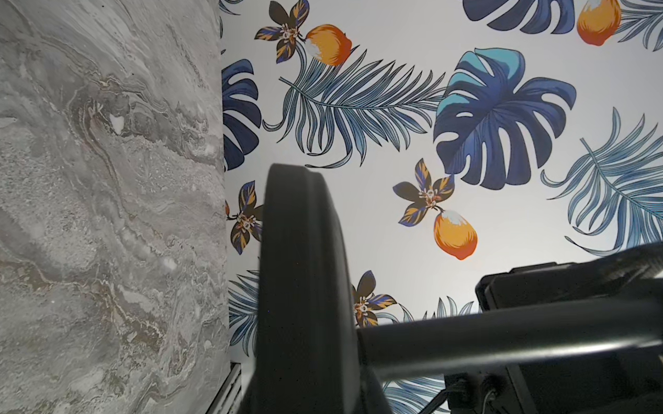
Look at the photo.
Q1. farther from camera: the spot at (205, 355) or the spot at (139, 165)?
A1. the spot at (205, 355)

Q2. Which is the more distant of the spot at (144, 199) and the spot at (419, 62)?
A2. the spot at (419, 62)

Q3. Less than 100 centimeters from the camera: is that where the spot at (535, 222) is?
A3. yep

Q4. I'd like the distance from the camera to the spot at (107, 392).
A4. 33 centimeters

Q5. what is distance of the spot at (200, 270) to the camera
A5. 53 centimeters

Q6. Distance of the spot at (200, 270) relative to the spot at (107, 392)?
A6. 22 centimeters

